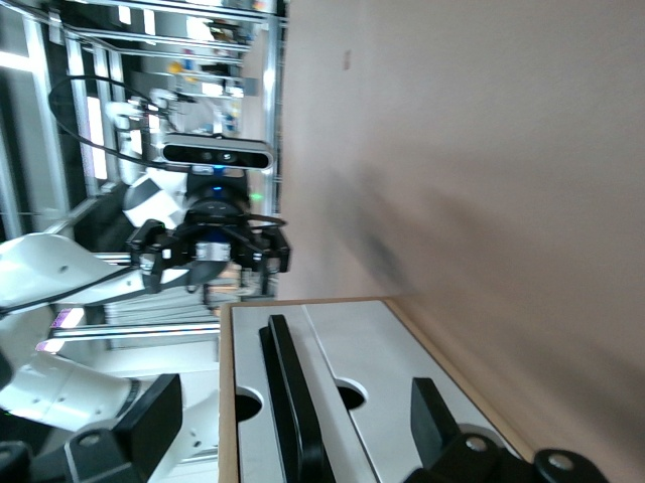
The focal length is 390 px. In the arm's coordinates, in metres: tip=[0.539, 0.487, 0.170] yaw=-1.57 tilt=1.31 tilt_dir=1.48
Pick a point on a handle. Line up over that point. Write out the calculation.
Handle: pixel (286, 391)
Going straight down, the gripper lands at: (608, 346)
Gap right in the image ≈ -0.095 m
Gap up in the image ≈ -0.042 m
Image right, in the arm's axes = (cos(yaw), sin(yaw)) = (cos(-1.57), sin(-1.57)) = (0.001, -1.000)
Image up, in the arm's axes = (-sin(yaw), cos(yaw)) = (1.000, 0.001)
Move = gap right * image right + gap up * image up = -0.095 * (0.001, -1.000) + (-0.042) * (1.000, 0.001) = (-0.042, 0.095) m
New position = tip + move = (0.539, 0.487) + (-0.042, 0.095) = (0.497, 0.582) m
Length of the move = sqrt((-0.042)^2 + 0.095^2) = 0.104 m
Lined up already (within 0.02 m)? 0.104 >= 0.02, so no
